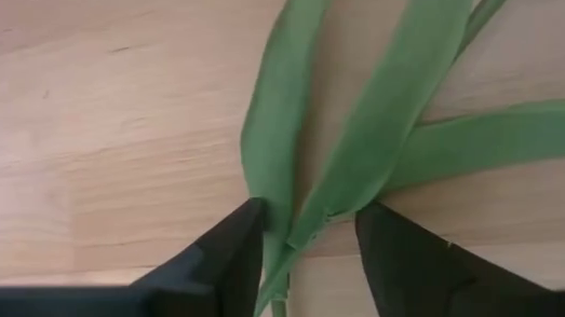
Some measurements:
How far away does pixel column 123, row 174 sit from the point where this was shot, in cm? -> Roughly 12.7 centimetres.
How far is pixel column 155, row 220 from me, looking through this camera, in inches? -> Somewhere near 4.9 inches.
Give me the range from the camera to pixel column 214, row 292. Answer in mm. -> 52 millimetres, roughly.
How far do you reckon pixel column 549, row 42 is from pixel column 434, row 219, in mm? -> Straight line: 53 millimetres.
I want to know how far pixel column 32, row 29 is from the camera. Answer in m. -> It's about 0.135 metres away.
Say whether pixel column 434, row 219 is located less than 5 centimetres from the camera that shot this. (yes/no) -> No.
